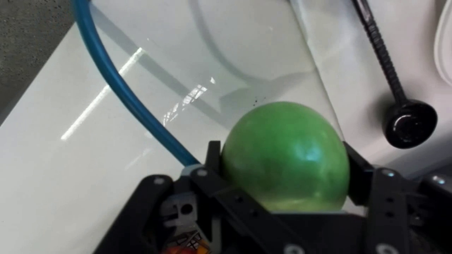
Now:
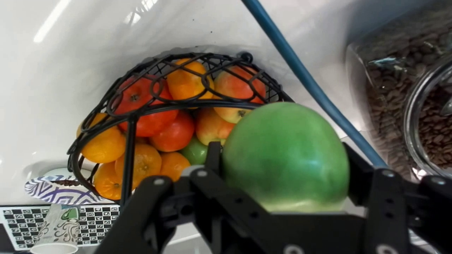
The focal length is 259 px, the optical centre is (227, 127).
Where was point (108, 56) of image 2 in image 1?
hidden
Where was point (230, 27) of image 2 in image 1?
hidden
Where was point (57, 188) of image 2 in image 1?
out of view
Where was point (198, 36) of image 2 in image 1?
hidden
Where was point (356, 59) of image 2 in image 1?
hidden
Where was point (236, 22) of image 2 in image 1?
hidden
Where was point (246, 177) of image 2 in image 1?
moved
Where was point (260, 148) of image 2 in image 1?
moved
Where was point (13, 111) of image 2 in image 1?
out of view
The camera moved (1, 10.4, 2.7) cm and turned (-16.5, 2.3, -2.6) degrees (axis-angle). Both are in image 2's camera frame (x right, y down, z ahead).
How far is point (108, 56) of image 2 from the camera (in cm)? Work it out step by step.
Same point in image 1: hidden, so can't triangulate
Estimated depth ≈ 29.1 cm
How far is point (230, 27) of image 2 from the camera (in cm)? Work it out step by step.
Same point in image 1: hidden, so can't triangulate
Estimated depth ≈ 27.5 cm
